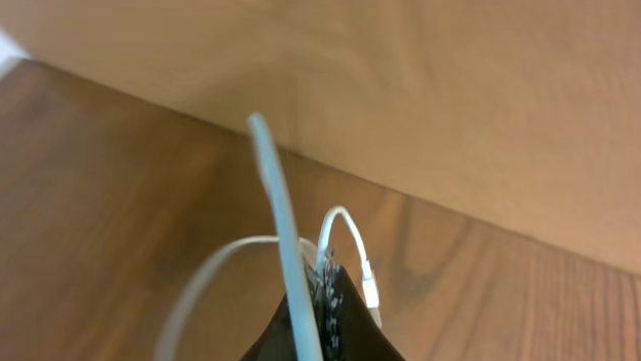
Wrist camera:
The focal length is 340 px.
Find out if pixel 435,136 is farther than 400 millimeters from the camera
No.
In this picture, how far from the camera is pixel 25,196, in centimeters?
Around 33.0 centimeters.
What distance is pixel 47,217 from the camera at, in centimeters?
Around 32.0 centimeters.
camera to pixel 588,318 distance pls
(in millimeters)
Around 276 millimeters.
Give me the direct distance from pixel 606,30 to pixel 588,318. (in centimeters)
Around 24.4 centimeters.
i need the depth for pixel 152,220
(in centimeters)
Around 31.7 centimeters.
